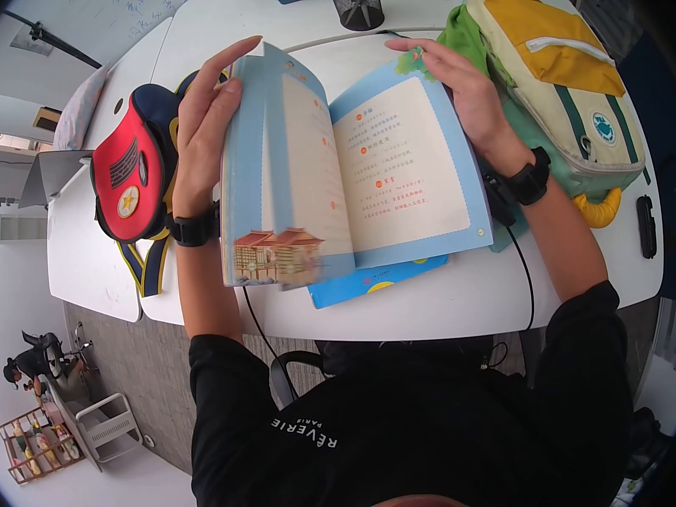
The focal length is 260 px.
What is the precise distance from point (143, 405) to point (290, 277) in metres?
2.783

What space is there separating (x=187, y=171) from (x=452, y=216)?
0.794ft

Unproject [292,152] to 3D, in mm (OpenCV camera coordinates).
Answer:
(-32, -74, 177)

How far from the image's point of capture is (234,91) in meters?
0.169

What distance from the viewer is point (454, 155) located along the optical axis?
20.8 centimetres

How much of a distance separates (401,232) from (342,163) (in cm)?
10.5

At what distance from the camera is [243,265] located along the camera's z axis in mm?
185

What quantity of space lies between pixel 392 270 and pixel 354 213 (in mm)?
82

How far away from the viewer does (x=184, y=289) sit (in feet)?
0.913

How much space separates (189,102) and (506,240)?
0.368 meters

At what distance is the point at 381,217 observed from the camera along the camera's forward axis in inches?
10.52

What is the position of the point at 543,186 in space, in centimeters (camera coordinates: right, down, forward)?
(19.0, -6.0, 17.7)

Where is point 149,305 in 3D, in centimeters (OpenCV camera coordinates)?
(-42.4, 11.9, 46.6)

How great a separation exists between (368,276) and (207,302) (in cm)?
19.9

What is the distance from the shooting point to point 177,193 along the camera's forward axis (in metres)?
0.205

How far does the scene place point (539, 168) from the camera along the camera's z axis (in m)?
0.172

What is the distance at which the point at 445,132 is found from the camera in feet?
0.675

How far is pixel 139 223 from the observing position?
0.348m
